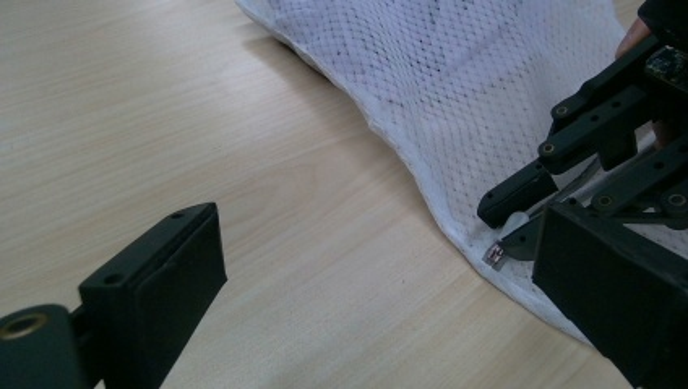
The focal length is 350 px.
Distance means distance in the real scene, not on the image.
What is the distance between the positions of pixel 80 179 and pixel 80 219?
3.0 centimetres

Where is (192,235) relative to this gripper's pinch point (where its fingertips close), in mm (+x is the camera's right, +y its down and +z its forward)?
(-44, 2, -34)

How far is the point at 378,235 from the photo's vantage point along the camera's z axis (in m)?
0.202

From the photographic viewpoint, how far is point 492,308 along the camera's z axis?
0.182 m

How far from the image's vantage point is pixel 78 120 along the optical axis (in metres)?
0.238

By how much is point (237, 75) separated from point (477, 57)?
0.608 ft

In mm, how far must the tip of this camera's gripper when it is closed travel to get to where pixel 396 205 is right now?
104

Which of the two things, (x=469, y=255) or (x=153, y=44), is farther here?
(x=153, y=44)

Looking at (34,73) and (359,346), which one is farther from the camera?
(34,73)

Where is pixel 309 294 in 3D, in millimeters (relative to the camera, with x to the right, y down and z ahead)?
(-18, 51, 180)

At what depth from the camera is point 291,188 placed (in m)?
0.217

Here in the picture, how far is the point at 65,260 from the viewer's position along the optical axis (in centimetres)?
18.2

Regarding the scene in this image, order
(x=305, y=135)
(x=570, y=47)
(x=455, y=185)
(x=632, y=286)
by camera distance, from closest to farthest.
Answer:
(x=632, y=286)
(x=455, y=185)
(x=305, y=135)
(x=570, y=47)

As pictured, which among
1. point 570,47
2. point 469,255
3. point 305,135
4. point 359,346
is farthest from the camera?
point 570,47

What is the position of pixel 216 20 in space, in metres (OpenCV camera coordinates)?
(-0.116, -0.159, 0.319)

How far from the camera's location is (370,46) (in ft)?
0.801

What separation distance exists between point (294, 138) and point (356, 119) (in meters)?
0.048

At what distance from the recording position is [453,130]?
23.8cm

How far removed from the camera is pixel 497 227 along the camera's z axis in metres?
0.203

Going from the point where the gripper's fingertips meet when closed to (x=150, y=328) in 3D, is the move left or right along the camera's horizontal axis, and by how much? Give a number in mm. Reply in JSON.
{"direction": "left", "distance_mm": 45}

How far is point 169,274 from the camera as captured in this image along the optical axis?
0.069 meters

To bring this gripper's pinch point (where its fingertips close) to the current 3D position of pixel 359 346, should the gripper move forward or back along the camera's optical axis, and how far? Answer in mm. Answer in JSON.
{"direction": "forward", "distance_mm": 54}

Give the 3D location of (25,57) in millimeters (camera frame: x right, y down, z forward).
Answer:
(-247, -106, 271)

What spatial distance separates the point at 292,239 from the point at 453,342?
98 millimetres

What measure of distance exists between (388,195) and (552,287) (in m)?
0.133

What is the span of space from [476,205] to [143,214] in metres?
0.197

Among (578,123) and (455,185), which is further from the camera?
(455,185)
